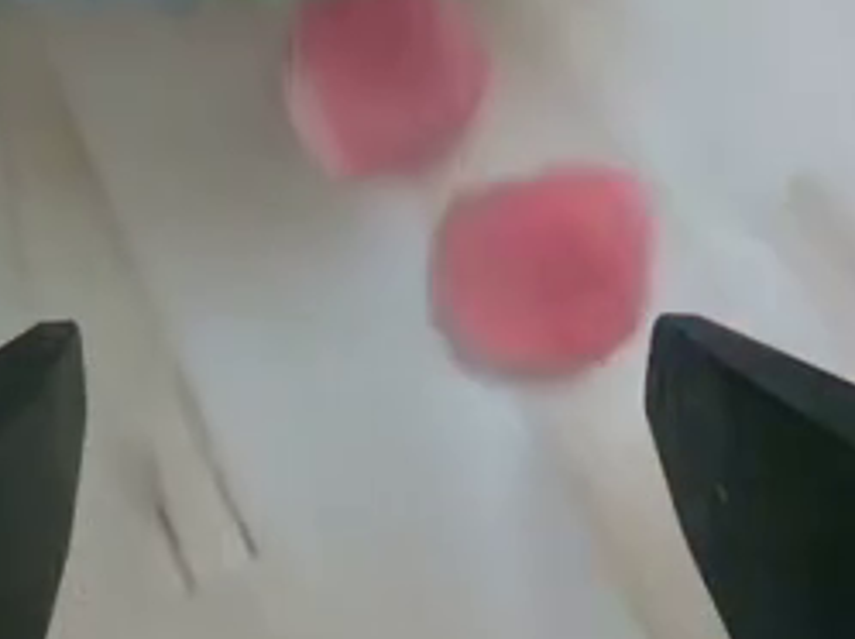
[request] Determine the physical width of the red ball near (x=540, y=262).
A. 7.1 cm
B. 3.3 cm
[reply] B
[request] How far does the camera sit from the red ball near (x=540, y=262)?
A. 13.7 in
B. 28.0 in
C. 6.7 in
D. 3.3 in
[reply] C
